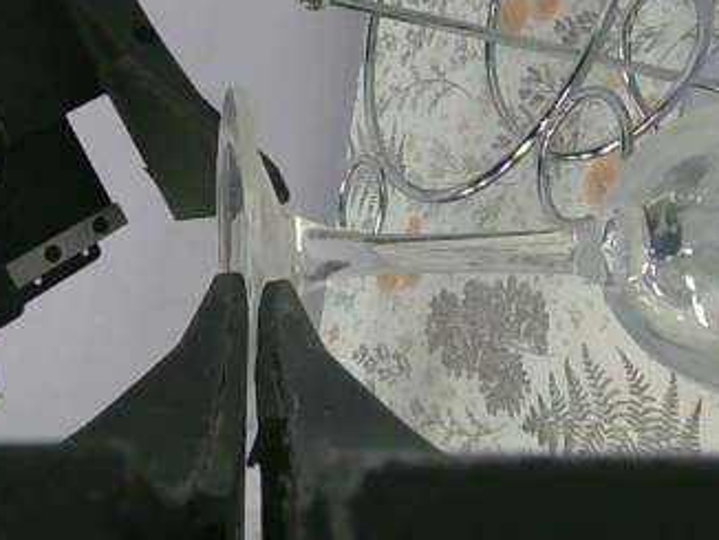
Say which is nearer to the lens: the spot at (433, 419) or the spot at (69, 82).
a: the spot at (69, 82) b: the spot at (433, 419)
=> a
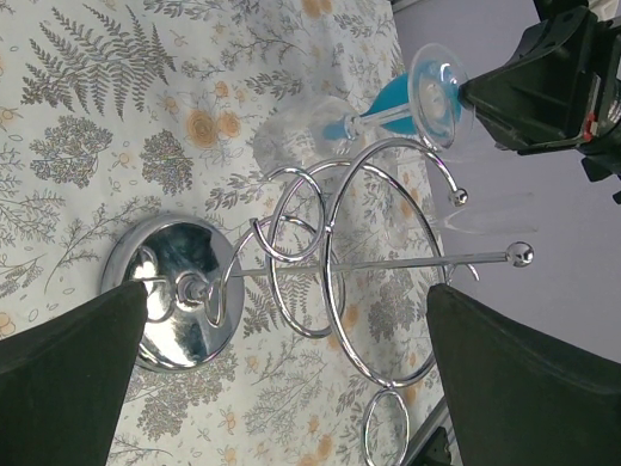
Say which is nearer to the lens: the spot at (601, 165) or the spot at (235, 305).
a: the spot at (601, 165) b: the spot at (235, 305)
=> a
